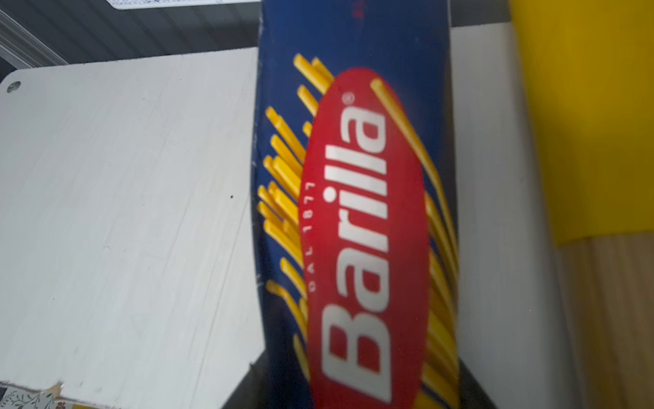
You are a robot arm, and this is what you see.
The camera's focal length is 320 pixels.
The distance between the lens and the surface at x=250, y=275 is 15.5cm.
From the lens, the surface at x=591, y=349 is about 9.1cm away.
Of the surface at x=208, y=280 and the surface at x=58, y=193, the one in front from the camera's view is the surface at x=208, y=280.
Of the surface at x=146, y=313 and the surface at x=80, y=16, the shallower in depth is the surface at x=146, y=313.
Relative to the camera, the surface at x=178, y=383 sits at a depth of 14.7cm.
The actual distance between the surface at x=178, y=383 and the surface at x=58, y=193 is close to 14.8cm.
